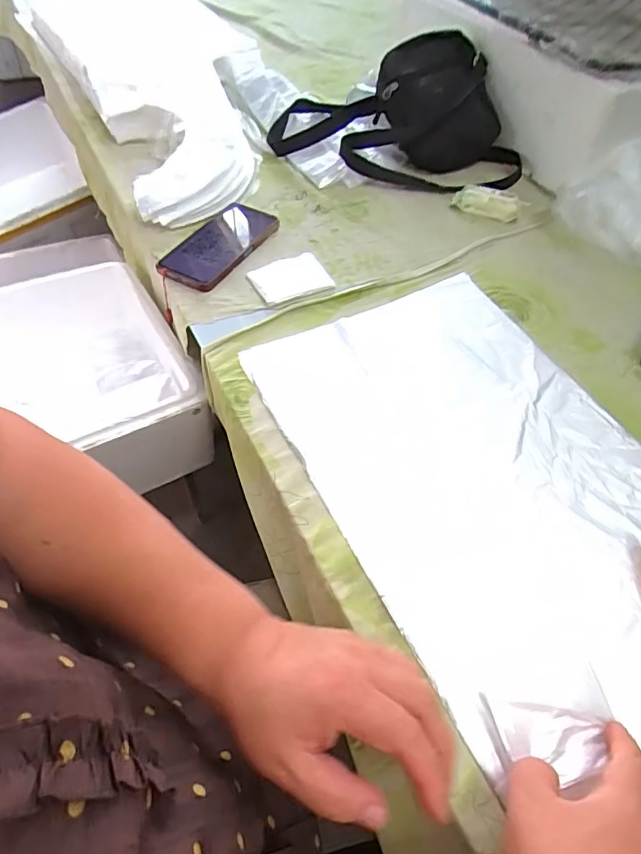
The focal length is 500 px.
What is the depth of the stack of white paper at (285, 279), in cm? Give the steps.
Edges: (254, 289), (324, 268)
Actual size parallel to the image plane: about 8.9 cm
Size in pixels = sqrt((324 - 254)^2 + (289 - 268)^2) = 73 px
Distance = focal length * actual size / size in pixels = 500 * 8.9 / 73 = 61.0 cm
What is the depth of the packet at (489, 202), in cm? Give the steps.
Edges: (455, 194), (521, 212)
Actual size parallel to the image plane: about 9.6 cm
Size in pixels = sqrt((521 - 455)^2 + (212 - 194)^2) = 68 px
Distance = focal length * actual size / size in pixels = 500 * 9.6 / 68 = 70.6 cm
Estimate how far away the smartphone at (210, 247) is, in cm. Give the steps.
Edges: (176, 282), (264, 212)
Actual size parallel to the image plane: about 14.5 cm
Size in pixels = sqrt((264 - 176)^2 + (282 - 212)^2) = 112 px
Distance = focal length * actual size / size in pixels = 500 * 14.5 / 112 = 64.7 cm
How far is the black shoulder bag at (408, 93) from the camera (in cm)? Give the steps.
Edges: (273, 152), (519, 154)
Actual size parallel to the image plane: about 36.4 cm
Size in pixels = sqrt((519 - 273)^2 + (154 - 152)^2) = 246 px
Distance = focal length * actual size / size in pixels = 500 * 36.4 / 246 = 74.0 cm
